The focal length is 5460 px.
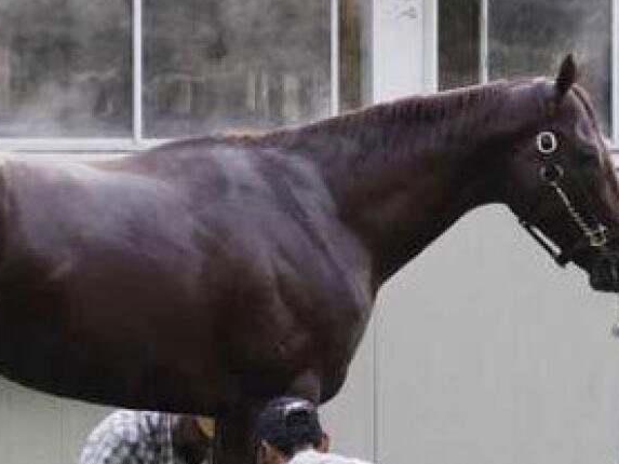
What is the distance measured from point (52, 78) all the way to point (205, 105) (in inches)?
31.8

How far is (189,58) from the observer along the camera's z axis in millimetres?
26850

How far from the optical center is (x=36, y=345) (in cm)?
1673

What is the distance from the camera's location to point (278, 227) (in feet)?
57.1

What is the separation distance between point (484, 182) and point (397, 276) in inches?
347

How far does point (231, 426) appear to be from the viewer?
17.2 m

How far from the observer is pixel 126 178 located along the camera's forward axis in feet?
56.6

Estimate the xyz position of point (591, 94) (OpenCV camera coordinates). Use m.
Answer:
(1.42, -0.69, 27.41)

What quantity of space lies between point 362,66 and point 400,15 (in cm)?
33

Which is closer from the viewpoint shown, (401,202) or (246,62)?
(401,202)

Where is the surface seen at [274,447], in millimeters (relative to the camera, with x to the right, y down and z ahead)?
(-103, 640, 16199)

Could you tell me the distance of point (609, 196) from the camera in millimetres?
17765

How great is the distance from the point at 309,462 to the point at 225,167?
68.4 inches

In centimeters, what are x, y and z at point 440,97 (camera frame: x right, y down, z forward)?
(43, -44, 1783)

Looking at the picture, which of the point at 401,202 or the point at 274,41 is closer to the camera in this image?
the point at 401,202

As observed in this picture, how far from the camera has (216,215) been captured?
17.3m

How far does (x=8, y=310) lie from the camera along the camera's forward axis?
16608mm

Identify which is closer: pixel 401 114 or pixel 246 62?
pixel 401 114

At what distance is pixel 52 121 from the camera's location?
86.8ft

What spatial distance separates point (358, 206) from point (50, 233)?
145 centimetres

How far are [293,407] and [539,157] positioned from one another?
1.83 m
